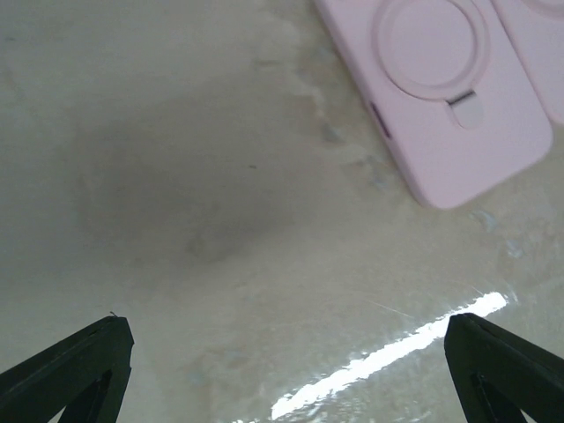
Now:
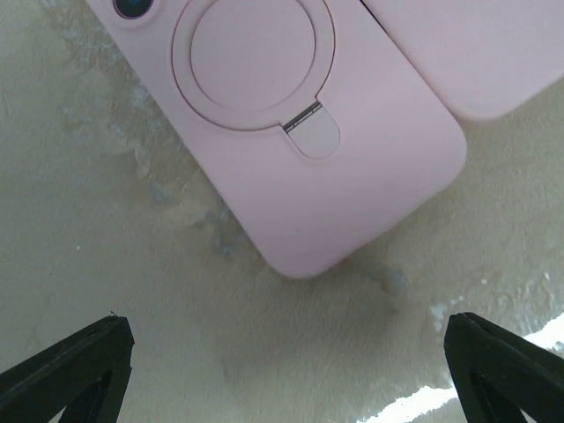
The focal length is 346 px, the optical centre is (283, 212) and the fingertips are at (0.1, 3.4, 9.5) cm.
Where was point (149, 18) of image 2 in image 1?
out of view
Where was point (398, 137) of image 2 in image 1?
[516, 125]
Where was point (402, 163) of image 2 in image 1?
[515, 143]
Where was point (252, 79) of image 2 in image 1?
[427, 63]
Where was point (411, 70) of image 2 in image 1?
[531, 84]
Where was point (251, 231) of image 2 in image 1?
[417, 168]
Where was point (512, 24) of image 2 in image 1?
out of view
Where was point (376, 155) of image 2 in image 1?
[502, 134]
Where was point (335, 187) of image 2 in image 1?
[473, 150]
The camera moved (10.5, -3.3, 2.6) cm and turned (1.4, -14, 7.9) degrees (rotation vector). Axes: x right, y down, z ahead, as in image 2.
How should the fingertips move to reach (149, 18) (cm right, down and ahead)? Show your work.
In image 1: out of view, so can't triangulate
Estimated depth: about 12.2 cm
Right of the camera: about -4.8 cm
Down from the camera: about -7.0 cm
Offset = (right, down, depth) - fingertips = (-4.8, -7.0, 12.2) - (0.1, 3.4, 9.5) = (-4.9, -10.4, 2.7) cm
Between the fingers? no
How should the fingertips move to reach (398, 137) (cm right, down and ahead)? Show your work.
In image 1: (516, 125)
Lens distortion: small
Corrected for the turn = (516, 125) rotated by (-1.4, 14, -7.9) degrees = (645, 70)
Disparity in x = 645 - 398 = 247 px
Pixels from centre = 645 - 283 = 362 px
Depth = (focal length * move right - pixels from centre * move ahead) / disparity = (346 * 10.5 - 362 * 2.6) / 247 = (3633 - 941.2) / 247 = 2691.8 / 247 = 10.9 cm
Right of the camera = (x - centre x) * depth / focal length = (398 - 283) * 10.9 / 346 = 3.6 cm
Down from the camera = (y - centre y) * depth / focal length = (137 - 212) * 10.9 / 346 = -2.4 cm
Offset = (right, down, depth) - fingertips = (3.6, -2.4, 10.9) - (0.1, 3.4, 9.5) = (3.5, -5.8, 1.4) cm
Between the fingers? no
